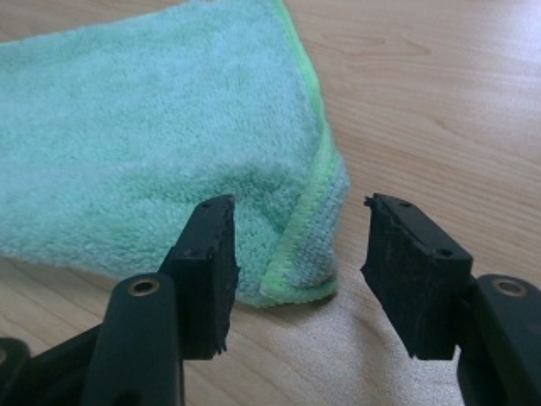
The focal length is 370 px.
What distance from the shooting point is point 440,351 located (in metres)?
0.075

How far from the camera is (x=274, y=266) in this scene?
11.3 centimetres

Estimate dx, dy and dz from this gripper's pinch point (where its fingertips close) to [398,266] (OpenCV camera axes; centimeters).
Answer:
(2.0, 0.8, -2.8)

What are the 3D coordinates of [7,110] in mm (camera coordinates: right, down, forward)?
(-153, -54, 212)

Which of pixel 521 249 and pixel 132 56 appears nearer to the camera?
pixel 521 249

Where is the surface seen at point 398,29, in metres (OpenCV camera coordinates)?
(0.074, -0.100, 0.211)

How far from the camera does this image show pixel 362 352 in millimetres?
118

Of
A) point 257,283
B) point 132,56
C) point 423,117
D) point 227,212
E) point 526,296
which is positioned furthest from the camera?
point 132,56

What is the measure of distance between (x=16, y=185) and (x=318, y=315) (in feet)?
0.504

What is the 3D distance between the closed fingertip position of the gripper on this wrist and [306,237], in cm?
0.6

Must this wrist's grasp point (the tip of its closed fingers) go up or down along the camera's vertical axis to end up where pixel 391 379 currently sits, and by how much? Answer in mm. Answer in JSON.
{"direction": "down", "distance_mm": 48}

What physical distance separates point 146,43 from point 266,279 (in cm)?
18.7

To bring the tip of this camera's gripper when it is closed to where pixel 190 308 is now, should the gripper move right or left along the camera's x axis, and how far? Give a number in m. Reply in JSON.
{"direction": "left", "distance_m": 0.025}

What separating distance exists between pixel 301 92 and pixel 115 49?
129mm

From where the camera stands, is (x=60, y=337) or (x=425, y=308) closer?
(x=425, y=308)

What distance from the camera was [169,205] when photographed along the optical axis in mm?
155

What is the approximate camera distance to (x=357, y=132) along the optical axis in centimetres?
17.1

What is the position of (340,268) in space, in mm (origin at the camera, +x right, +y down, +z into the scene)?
(24, 22, 124)

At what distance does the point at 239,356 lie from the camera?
0.123 m

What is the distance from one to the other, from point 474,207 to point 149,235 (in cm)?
12.5

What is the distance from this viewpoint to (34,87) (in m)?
0.222

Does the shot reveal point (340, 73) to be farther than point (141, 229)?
Yes

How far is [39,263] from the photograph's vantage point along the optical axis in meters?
0.153

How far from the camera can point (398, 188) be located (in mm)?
151

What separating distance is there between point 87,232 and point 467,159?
0.158 m

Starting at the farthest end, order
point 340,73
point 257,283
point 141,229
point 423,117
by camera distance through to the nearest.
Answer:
1. point 340,73
2. point 423,117
3. point 141,229
4. point 257,283

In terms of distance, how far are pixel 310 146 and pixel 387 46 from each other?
8.8 cm
